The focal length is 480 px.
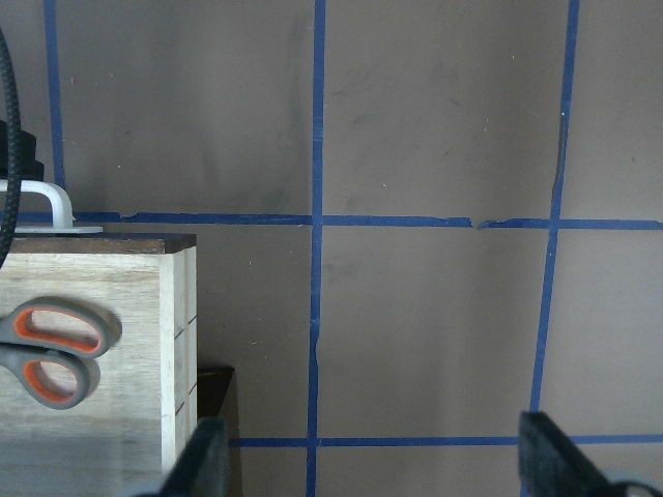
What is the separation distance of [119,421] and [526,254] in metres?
0.400

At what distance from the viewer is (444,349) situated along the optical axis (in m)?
0.502

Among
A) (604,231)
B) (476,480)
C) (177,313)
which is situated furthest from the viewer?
(476,480)

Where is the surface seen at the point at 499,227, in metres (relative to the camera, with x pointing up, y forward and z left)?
(0.023, 0.481, -0.167)

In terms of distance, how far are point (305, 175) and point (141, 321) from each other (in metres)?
0.201

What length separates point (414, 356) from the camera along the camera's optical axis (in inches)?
19.78

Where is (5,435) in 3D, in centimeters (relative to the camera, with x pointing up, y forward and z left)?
(-14.1, 36.2, 24.8)

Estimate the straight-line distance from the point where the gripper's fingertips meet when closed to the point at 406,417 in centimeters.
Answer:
38.0

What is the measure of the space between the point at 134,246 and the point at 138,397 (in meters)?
0.140

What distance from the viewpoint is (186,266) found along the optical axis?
330mm

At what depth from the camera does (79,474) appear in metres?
0.368

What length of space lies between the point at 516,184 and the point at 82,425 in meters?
0.435

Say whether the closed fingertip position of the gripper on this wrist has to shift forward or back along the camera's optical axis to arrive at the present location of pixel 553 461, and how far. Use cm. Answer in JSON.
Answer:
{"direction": "back", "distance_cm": 3.8}

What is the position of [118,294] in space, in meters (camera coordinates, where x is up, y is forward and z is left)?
(-0.033, 0.356, 0.159)

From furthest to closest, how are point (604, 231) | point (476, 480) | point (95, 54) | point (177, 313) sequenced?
point (476, 480)
point (604, 231)
point (95, 54)
point (177, 313)

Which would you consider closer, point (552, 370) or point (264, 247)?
point (264, 247)

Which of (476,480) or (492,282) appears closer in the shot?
(492,282)

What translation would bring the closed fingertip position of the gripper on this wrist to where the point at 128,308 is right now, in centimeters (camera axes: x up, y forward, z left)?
(1.5, 19.7, 16.4)

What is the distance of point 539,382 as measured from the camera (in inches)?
20.22

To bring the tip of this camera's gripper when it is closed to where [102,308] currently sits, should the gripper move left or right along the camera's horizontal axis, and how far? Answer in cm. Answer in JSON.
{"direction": "left", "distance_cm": 18.3}

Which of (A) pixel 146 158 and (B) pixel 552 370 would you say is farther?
(B) pixel 552 370

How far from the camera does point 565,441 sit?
12.4cm

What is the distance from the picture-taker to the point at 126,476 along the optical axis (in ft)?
1.215

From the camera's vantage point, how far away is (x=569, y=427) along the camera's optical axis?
1.721ft

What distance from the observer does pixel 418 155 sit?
1.527ft

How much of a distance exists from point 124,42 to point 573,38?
416 millimetres

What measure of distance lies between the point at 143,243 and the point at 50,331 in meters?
0.133
